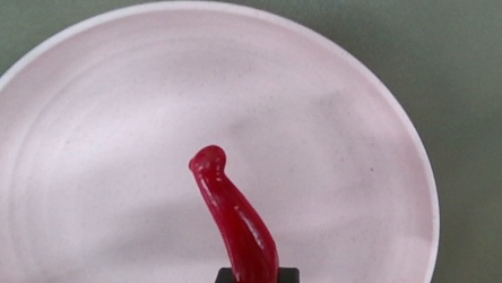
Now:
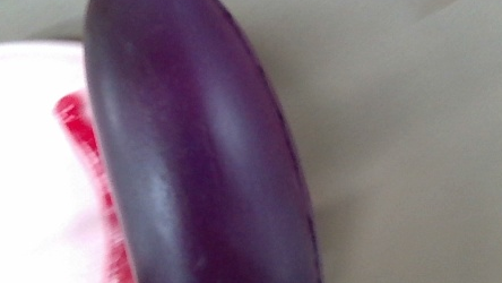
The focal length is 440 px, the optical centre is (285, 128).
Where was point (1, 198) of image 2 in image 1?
[129, 160]
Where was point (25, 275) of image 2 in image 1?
[135, 243]
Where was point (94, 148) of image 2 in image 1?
hidden
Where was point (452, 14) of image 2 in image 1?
out of view
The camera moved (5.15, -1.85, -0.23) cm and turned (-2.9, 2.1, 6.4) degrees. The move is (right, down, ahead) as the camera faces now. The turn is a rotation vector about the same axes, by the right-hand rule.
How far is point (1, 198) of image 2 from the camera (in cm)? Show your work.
Match in image 1: (129, 160)
Lens distortion: small
Corrected for the turn = (129, 160) rotated by (2.9, -2.1, -6.4) degrees = (115, 156)
Parallax in x = 115 − 1 = 114 px
Pixels from centre = 115 − 285 = -170 px
Depth = (focal length × move right − pixels from centre × move ahead) / parallax = (440 × 5.15 − (-170) × (-0.23)) / 114 = (2266 − 39.1) / 114 = 2226.9 / 114 = 19.5 cm
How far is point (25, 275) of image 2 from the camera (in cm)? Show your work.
Match in image 1: (135, 243)
Lens distortion: small
Corrected for the turn = (135, 243) rotated by (2.9, -2.1, -6.4) degrees = (131, 238)
Parallax in x = 131 − 25 = 106 px
Pixels from centre = 131 − 285 = -154 px
Depth = (focal length × move right − pixels from centre × move ahead) / parallax = (440 × 5.15 − (-154) × (-0.23)) / 106 = (2266 − 35.42) / 106 = 2230.58 / 106 = 21.0 cm
